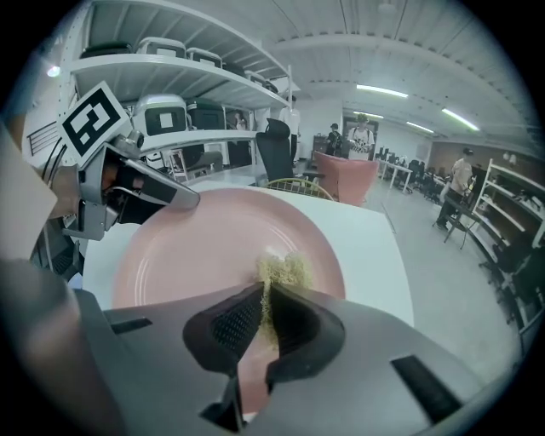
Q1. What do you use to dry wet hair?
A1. A towel or hair dryer

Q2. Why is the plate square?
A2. The plate isn't square; it's round.

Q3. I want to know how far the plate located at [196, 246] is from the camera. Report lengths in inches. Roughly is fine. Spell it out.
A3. Six inches.

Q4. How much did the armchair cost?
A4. Can't tell from the photo

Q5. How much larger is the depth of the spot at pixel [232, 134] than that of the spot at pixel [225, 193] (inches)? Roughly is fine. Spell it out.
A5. Twenty-three inches.

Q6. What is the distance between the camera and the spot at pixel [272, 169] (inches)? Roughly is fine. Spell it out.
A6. Forty-two inches.

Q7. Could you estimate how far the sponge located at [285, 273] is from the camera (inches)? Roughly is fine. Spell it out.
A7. Five inches.

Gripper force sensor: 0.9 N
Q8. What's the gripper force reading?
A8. 0.9 N

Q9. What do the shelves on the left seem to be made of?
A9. Painted metal, it seems

